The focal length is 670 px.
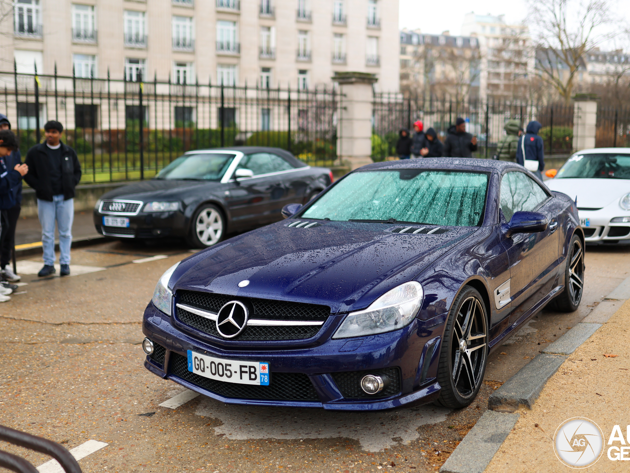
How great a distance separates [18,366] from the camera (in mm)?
4857

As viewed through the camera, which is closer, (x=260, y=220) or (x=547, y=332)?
(x=547, y=332)

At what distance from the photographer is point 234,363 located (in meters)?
3.43

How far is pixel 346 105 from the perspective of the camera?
1925cm

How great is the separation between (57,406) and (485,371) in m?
2.77

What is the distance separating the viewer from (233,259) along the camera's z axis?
4.08 meters

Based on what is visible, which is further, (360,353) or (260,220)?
(260,220)

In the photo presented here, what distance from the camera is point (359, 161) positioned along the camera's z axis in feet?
63.7

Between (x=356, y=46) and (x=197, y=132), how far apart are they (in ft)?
152

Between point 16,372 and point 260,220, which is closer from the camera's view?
point 16,372

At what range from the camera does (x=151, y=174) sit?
656 inches

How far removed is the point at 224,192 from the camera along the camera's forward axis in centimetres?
1024

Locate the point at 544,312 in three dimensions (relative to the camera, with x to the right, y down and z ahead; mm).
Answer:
(2104, 698, 6141)

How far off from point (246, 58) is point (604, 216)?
152 ft

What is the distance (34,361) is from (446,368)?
3109mm

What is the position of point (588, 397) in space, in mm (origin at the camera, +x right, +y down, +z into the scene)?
(1567, 924, 3832)

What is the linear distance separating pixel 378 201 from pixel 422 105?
53.2 ft

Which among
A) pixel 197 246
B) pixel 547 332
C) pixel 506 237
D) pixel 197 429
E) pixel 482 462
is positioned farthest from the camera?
pixel 197 246

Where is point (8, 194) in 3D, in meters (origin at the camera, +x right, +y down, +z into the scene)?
(-3.11, -0.42, 6.90)

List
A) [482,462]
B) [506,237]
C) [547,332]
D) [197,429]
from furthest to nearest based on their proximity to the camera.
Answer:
[547,332] → [506,237] → [197,429] → [482,462]

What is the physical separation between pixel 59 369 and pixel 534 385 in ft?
10.5

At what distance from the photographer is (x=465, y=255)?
3964 mm

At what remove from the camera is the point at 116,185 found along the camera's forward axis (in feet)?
47.4
